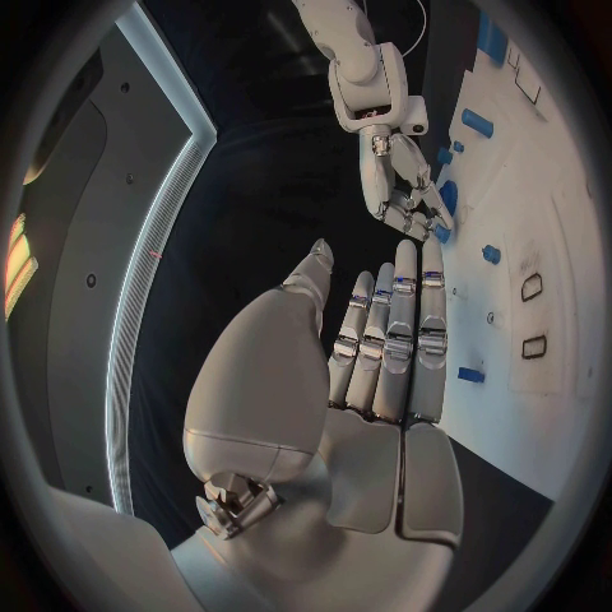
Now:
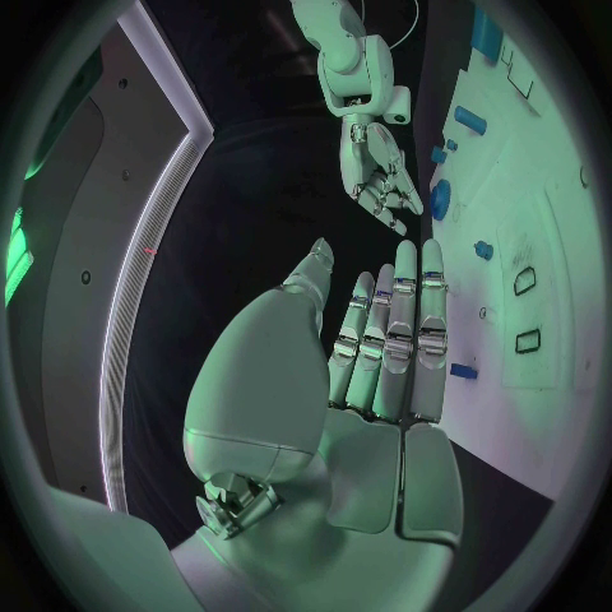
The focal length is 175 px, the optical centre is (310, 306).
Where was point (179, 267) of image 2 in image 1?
[184, 269]
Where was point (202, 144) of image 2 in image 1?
[205, 147]
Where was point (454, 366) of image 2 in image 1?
[462, 370]
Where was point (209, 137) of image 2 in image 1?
[212, 139]
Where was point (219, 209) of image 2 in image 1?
[224, 211]
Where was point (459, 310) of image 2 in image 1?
[466, 313]
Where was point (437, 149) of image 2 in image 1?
[444, 150]
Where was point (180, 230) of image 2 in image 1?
[185, 232]
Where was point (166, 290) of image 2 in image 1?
[171, 292]
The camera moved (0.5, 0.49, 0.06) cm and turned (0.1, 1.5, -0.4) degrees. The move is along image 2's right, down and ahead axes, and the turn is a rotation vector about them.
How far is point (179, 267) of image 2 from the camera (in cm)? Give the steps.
Match in image 1: (184, 269)
Lens distortion: too large to triangulate
Depth ≈ 90.2 cm
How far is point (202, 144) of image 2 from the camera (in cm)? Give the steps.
Match in image 1: (205, 147)
Lens distortion: too large to triangulate
Depth ≈ 116.6 cm
